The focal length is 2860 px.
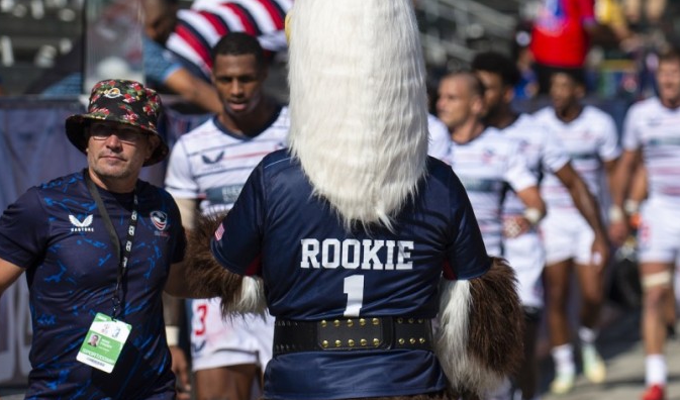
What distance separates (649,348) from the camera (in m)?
19.8

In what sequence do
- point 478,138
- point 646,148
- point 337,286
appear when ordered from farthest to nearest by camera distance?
1. point 646,148
2. point 478,138
3. point 337,286

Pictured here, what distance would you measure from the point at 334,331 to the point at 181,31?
1046 cm

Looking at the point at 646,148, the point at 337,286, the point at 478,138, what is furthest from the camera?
the point at 646,148

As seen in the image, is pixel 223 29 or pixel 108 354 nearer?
pixel 108 354

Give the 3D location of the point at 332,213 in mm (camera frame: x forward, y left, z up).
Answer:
(9039, 22, -43)

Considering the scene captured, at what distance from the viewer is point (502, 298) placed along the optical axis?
32.0 feet

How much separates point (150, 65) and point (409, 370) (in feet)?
32.9

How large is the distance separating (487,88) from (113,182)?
9.19 m

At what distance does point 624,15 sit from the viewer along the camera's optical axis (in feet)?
125

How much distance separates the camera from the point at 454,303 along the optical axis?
9.49m

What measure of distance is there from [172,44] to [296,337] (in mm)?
10492

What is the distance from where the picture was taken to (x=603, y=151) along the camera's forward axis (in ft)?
79.2

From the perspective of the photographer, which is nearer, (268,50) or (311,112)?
(311,112)

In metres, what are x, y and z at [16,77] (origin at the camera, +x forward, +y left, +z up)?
(20.89, 2.36, 0.90)

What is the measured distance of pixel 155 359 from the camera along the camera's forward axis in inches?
400

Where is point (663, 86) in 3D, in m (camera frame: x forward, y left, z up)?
(20.97, -2.37, 0.83)

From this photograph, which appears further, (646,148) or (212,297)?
(646,148)

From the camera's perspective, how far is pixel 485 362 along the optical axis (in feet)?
31.9

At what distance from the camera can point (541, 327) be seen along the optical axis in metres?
24.5

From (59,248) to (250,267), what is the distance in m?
0.79

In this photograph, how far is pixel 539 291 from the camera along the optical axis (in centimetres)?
1816

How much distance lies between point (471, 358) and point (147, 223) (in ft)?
4.37
